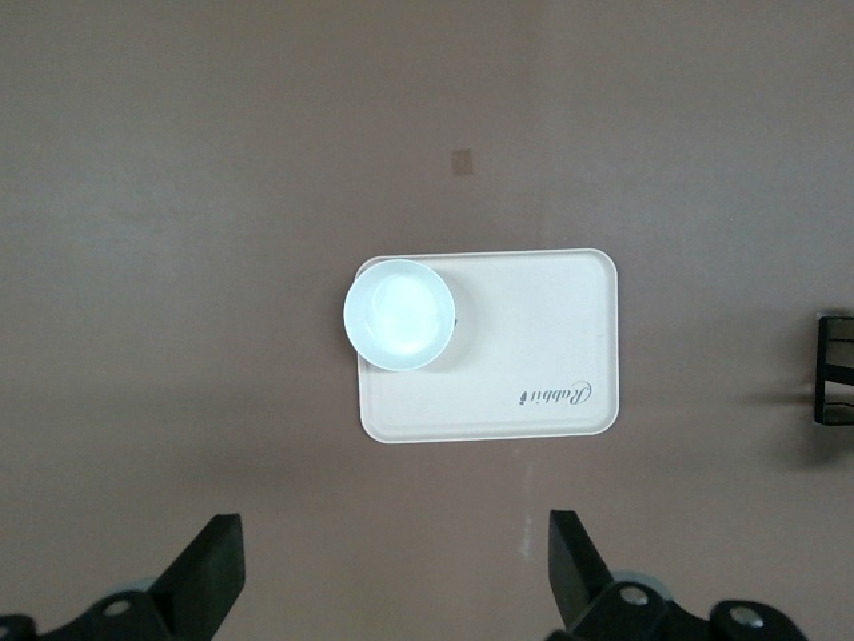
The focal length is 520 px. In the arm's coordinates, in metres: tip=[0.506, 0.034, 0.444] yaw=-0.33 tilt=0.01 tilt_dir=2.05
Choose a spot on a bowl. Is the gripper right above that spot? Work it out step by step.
Bowl: at (398, 303)
Going straight down, the gripper lands at: (424, 351)
Gap right in the image ~ -0.029 m
Gap up in the image ~ 0.054 m
Image right, in the arm's axes = (cos(yaw), sin(yaw)) = (cos(-0.33), sin(-0.33)) = (0.946, -0.324)
Image up, in the arm's axes = (-sin(yaw), cos(yaw)) = (0.324, 0.946)
Move = gap right * image right + gap up * image up = -0.029 * (0.946, -0.324) + 0.054 * (0.324, 0.946) = (-0.010, 0.060) m
New position = tip + move = (0.506, 0.034) + (-0.010, 0.060) = (0.496, 0.094) m
Length of the move = sqrt((-0.010)**2 + 0.060**2) = 0.061 m
Lined up (within 0.02 m)? 0.061 >= 0.02, so no
